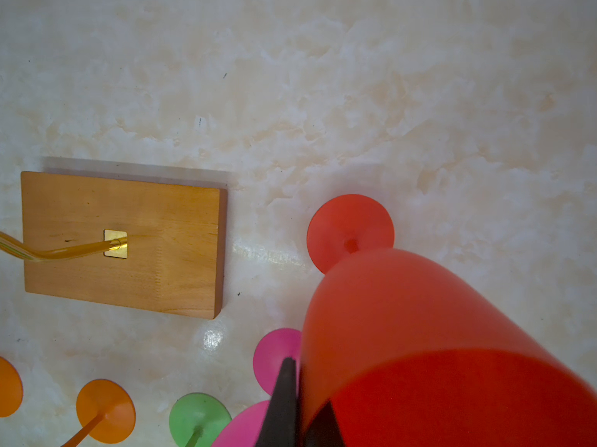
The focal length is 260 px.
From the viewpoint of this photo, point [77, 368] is 0.30 metres away.
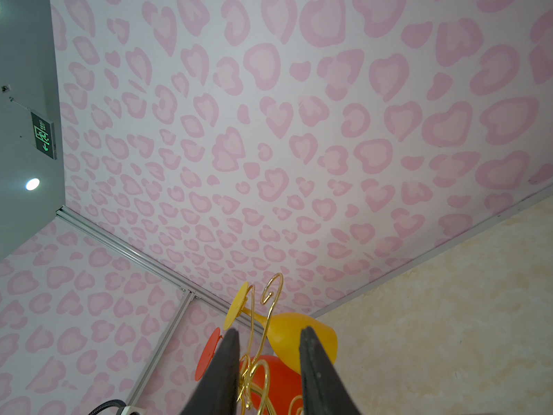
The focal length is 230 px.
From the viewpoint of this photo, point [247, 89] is 0.46 metres away.
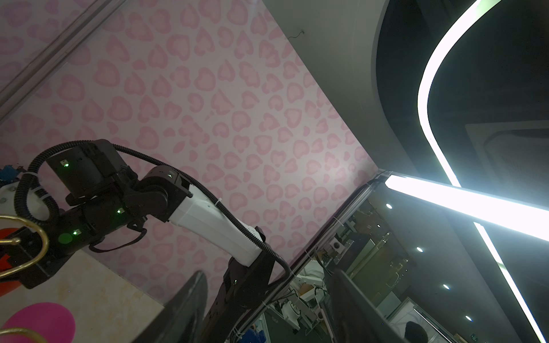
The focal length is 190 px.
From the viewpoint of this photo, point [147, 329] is 0.06 metres away.
